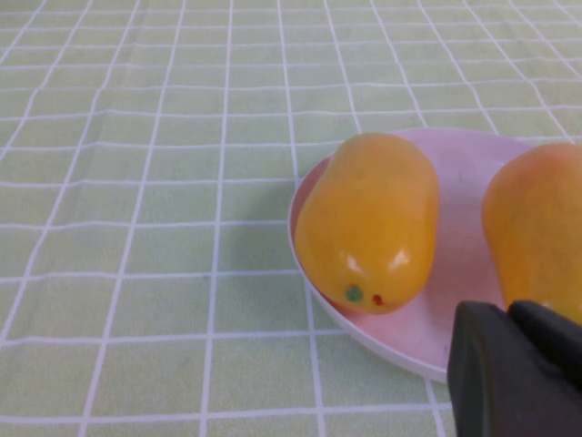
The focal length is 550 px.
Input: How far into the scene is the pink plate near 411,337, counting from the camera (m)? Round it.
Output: Approx. 0.26m.
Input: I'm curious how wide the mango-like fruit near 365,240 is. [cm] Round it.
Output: Approx. 6cm.
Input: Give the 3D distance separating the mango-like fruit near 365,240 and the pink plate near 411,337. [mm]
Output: Approx. 60mm.
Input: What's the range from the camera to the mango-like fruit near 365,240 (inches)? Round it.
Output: Approx. 9in.
